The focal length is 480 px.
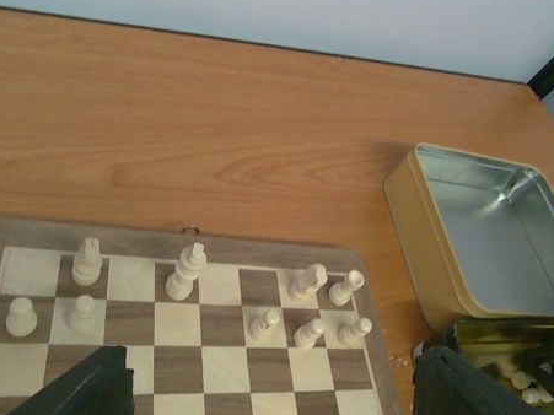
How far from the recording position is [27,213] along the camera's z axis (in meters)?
0.344

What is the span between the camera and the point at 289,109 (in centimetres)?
52.8

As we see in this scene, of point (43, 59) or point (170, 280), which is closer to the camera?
point (170, 280)

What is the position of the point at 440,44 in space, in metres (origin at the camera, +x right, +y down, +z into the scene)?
(0.243, -0.242, 0.713)

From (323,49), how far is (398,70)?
10.9cm

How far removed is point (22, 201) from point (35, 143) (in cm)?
5.8

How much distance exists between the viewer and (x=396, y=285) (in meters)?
0.441

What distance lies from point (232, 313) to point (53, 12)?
0.389 m

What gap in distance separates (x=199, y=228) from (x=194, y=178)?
52mm

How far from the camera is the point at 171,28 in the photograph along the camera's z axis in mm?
562

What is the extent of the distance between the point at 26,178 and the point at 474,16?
24.55 inches

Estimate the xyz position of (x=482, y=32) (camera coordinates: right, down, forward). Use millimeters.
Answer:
(306, -261, 715)

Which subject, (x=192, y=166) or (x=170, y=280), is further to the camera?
(x=192, y=166)

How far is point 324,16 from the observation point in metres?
0.610

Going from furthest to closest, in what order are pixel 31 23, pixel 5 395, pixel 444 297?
pixel 31 23 > pixel 444 297 > pixel 5 395

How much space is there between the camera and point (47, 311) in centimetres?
28.7

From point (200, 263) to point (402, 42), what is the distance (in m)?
0.529

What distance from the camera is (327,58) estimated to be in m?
0.618

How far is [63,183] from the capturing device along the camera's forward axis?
1.211 ft

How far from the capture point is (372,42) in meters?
0.671

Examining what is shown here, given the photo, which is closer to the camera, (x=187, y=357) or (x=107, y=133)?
(x=187, y=357)

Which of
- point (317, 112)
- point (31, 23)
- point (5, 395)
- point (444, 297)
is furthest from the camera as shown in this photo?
point (317, 112)

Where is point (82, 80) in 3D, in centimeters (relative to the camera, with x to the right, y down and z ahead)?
(-18.0, -11.8, 43.8)
